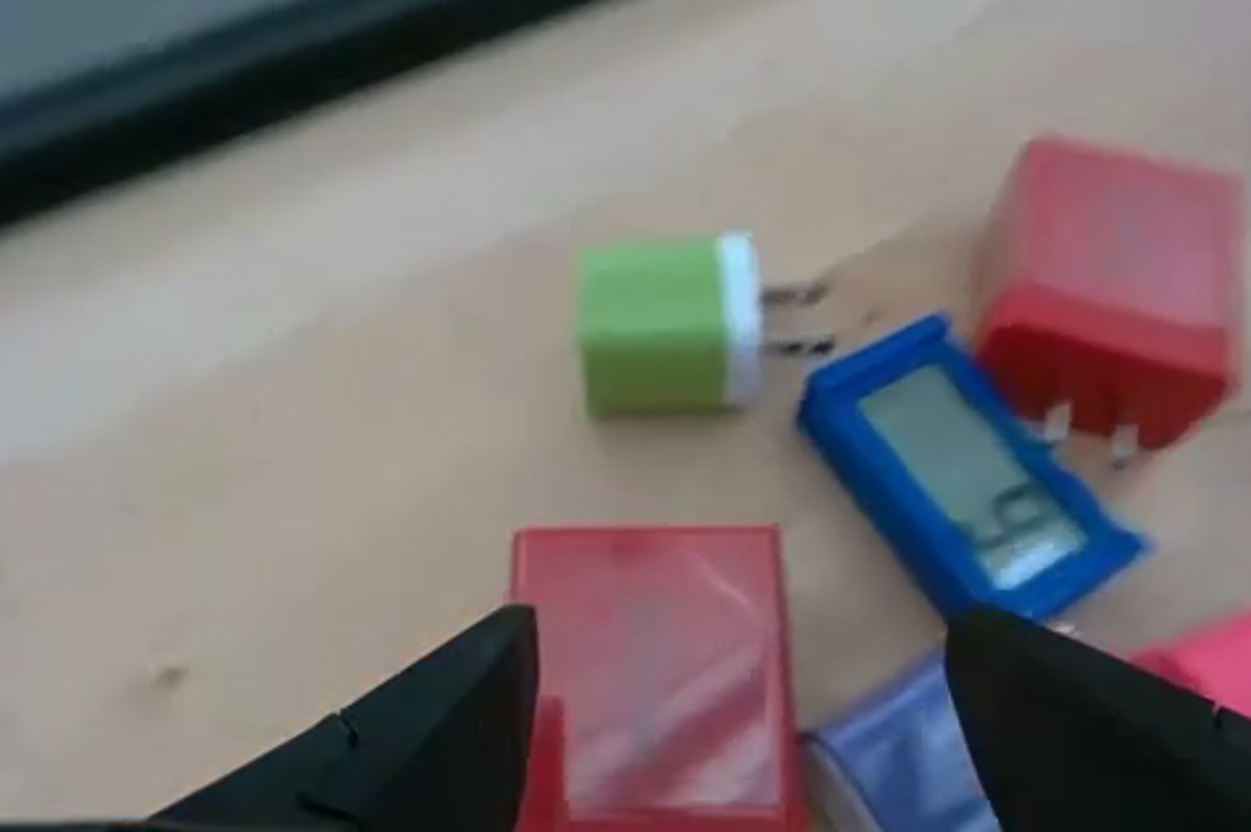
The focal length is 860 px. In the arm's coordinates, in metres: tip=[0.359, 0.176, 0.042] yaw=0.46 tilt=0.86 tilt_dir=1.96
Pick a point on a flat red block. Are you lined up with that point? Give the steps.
Flat red block: pixel (654, 699)
Going straight down, the gripper lands at: (715, 682)
Gap right in the image ≈ -0.009 m
Gap up in the image ≈ -0.003 m
Image right, in the arm's axes = (cos(yaw), sin(yaw)) = (cos(0.46), sin(0.46)) = (0.896, 0.444)
Image up, in the arm's axes = (-sin(yaw), cos(yaw)) = (-0.444, 0.896)
Move = gap right * image right + gap up * image up = -0.009 * (0.896, 0.444) + (-0.003) * (-0.444, 0.896) = (-0.007, -0.007) m
Target = tip + move = (0.359, 0.176) + (-0.007, -0.007) = (0.352, 0.169) m
Distance to move = sqrt((-0.007)^2 + (-0.007)^2) = 0.010 m
Lined up (within 0.02 m)? 0.010 < 0.02, so yes
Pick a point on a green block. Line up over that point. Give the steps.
Green block: pixel (667, 333)
Going straight down, the gripper lands at: (715, 682)
Gap right in the image ≈ -0.007 m
Gap up in the image ≈ 0.065 m
Image right, in the arm's axes = (cos(yaw), sin(yaw)) = (cos(0.46), sin(0.46)) = (0.896, 0.444)
Image up, in the arm's axes = (-sin(yaw), cos(yaw)) = (-0.444, 0.896)
Move = gap right * image right + gap up * image up = -0.007 * (0.896, 0.444) + 0.065 * (-0.444, 0.896) = (-0.035, 0.055) m
Target = tip + move = (0.359, 0.176) + (-0.035, 0.055) = (0.324, 0.231) m
Distance to move = sqrt((-0.035)^2 + 0.055^2) = 0.065 m
Lined up already (within 0.02 m)? 0.065 >= 0.02, so no
